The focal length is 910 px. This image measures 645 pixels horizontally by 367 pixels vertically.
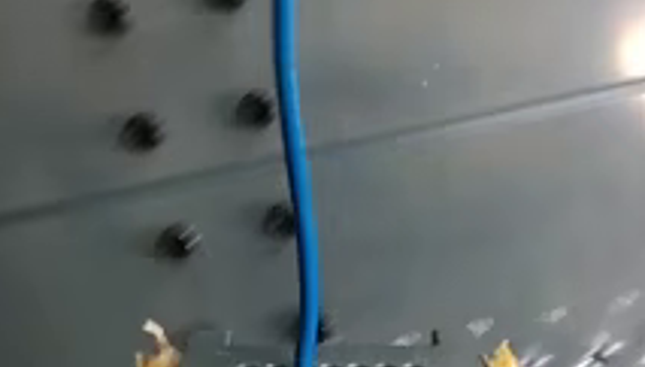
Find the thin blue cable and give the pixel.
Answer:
(292,98)

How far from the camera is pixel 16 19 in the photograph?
0.768 feet

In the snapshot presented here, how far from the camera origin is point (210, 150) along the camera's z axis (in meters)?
0.238

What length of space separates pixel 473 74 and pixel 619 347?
8.3 cm

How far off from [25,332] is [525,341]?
13.5cm

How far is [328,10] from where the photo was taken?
0.765ft

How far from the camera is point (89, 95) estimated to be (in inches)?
9.30

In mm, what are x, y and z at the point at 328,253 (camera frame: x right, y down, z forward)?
(2, 18, 240)

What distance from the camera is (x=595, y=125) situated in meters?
0.236

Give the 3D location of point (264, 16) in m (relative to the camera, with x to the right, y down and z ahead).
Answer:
(-0.014, -0.042, 0.234)

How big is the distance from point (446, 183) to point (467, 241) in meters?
0.016

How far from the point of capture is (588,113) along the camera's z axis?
0.773ft

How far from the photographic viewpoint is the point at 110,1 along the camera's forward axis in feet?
0.766

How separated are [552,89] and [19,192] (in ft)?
0.461

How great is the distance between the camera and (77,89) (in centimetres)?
23.6
